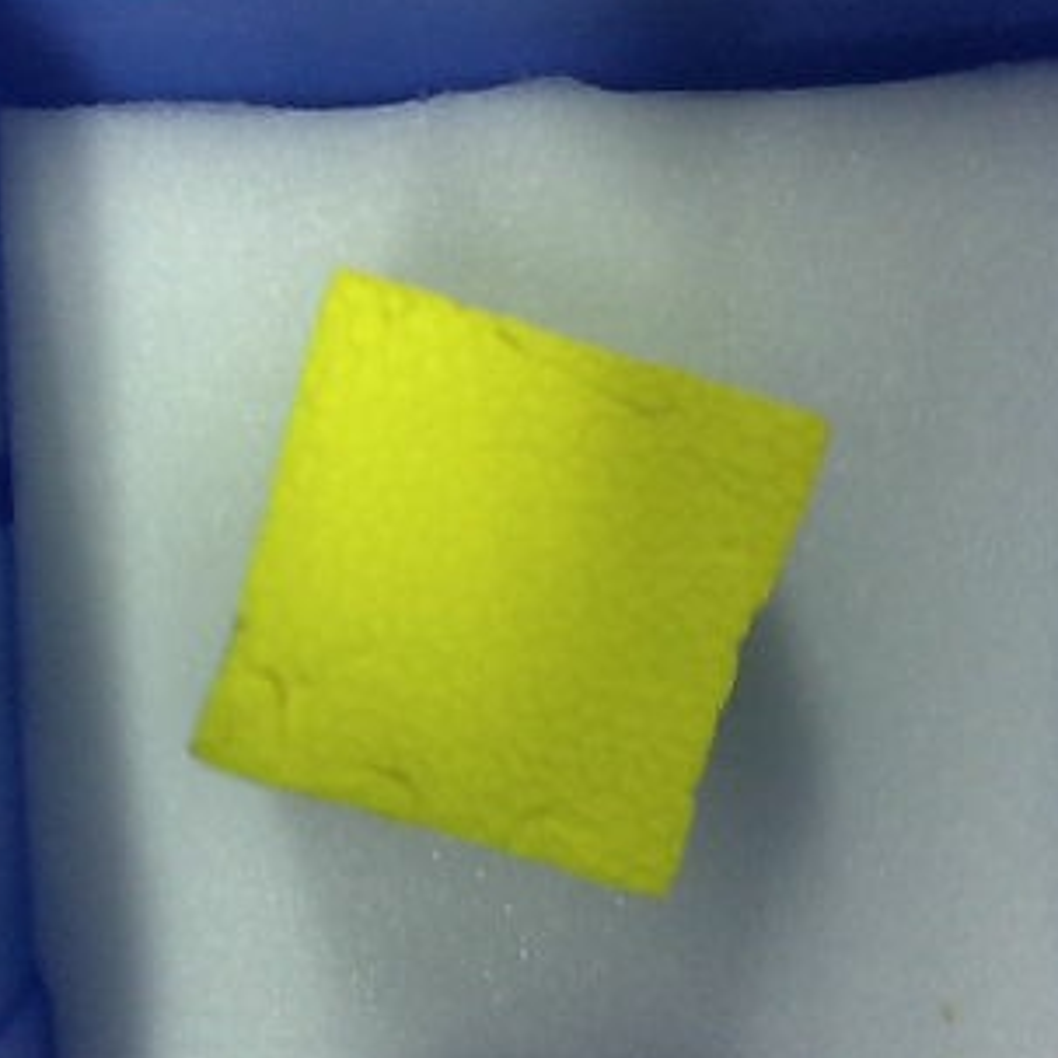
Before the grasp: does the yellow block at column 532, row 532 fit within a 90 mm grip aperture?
yes
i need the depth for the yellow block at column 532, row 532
around 0.183 m
